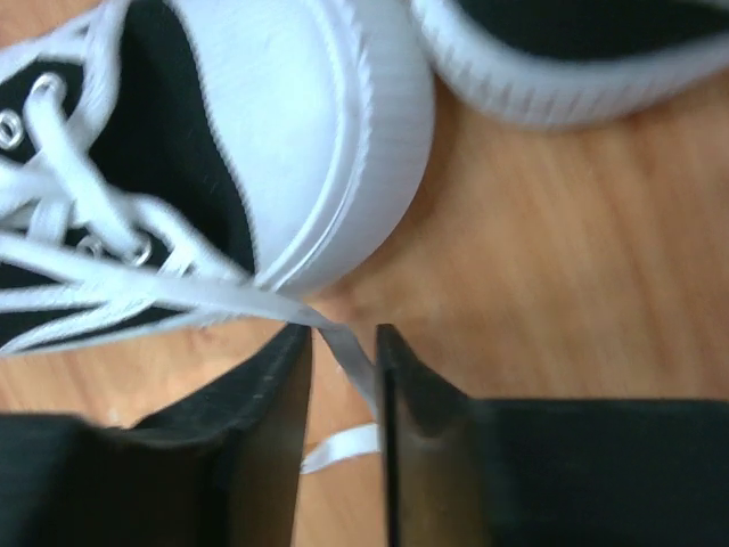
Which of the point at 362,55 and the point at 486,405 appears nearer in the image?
the point at 486,405

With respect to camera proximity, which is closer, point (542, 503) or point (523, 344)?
point (542, 503)

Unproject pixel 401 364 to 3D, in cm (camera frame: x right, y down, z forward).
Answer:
(0.8, 1.9, 10.5)

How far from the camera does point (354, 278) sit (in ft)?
0.529

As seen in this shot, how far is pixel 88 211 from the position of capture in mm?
125

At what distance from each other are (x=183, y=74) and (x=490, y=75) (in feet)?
0.240

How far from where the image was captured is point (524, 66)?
87mm

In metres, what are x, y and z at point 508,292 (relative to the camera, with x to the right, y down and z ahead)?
(0.043, 0.006, 0.145)

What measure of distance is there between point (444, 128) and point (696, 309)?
8.3cm

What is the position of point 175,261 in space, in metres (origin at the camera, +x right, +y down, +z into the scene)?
(-0.050, -0.003, 0.129)

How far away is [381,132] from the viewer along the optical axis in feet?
0.360

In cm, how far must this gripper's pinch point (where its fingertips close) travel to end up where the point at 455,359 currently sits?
3.8

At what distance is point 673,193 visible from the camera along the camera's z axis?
0.407 feet

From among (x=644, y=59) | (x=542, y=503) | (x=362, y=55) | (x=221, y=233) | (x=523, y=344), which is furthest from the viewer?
(x=523, y=344)

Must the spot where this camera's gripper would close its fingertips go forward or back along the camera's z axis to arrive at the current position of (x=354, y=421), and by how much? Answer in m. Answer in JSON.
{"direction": "forward", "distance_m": 0.026}

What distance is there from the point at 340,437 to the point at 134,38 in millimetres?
140

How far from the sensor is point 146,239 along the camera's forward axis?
0.130m

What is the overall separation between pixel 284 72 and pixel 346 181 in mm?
28

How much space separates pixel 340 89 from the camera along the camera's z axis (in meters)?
0.106

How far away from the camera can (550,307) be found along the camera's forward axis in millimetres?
142

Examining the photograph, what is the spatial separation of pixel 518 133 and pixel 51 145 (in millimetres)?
120

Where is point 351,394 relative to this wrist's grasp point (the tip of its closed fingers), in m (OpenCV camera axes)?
(0.002, 0.026, 0.024)

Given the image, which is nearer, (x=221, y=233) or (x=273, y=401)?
(x=273, y=401)

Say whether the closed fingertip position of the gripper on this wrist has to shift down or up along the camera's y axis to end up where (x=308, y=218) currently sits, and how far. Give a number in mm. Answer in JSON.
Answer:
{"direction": "up", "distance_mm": 31}

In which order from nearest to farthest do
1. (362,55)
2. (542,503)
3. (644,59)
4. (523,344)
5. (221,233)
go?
1. (542,503)
2. (644,59)
3. (362,55)
4. (221,233)
5. (523,344)

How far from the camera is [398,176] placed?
11.9cm

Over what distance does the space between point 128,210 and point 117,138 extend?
0.060 ft
